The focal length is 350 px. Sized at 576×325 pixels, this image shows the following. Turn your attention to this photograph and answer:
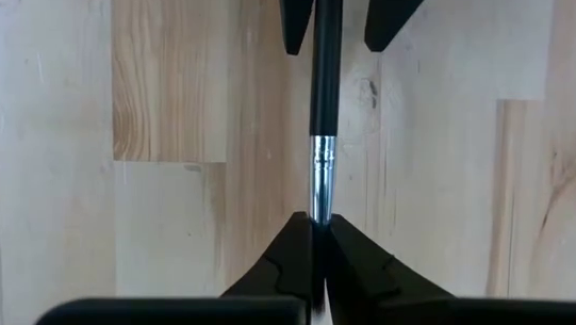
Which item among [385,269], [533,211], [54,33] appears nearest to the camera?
[385,269]

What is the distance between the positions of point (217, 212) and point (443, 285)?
0.331ft

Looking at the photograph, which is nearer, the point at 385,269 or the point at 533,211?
the point at 385,269

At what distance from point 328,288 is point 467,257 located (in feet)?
0.291

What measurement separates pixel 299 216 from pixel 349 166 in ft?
0.151

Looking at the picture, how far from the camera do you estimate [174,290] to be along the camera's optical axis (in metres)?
0.139

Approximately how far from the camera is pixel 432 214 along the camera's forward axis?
0.476 feet

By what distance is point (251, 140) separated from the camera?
13.7 cm

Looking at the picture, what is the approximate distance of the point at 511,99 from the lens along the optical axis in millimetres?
144

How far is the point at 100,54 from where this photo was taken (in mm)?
130

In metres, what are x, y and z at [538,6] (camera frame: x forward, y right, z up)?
(0.142, 0.102, 0.064)

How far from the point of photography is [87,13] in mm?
129

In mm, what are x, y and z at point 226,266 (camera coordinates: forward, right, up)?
(140, -25, -43)

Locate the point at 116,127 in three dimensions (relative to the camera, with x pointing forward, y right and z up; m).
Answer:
(0.133, -0.066, 0.014)

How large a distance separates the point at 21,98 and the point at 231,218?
0.092 metres

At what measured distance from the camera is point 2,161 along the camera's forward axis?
13.0cm

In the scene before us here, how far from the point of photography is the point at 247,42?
134 mm

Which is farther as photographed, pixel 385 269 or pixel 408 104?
pixel 408 104

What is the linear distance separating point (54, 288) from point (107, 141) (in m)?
0.063

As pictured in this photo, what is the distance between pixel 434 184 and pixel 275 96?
75mm

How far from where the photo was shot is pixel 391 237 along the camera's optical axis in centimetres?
14.4

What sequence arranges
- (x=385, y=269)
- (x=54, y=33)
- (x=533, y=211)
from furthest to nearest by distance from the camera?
(x=533, y=211), (x=54, y=33), (x=385, y=269)

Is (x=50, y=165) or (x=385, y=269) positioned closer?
(x=385, y=269)
